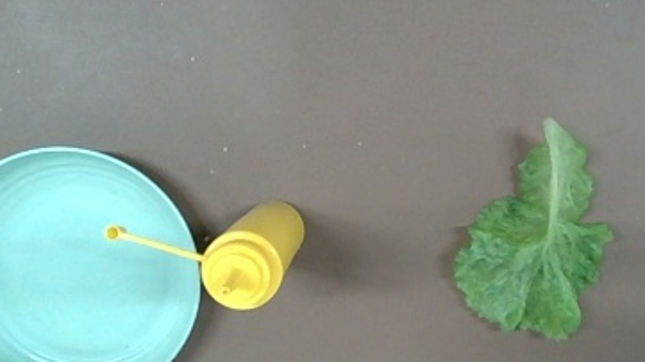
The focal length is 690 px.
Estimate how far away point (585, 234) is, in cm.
54.2
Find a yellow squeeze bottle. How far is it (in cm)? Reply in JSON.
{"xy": [247, 261], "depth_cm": 39.3}
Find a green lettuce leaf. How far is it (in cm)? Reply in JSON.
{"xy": [533, 255], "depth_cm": 53.2}
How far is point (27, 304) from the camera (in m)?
0.538
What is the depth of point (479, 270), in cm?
54.2
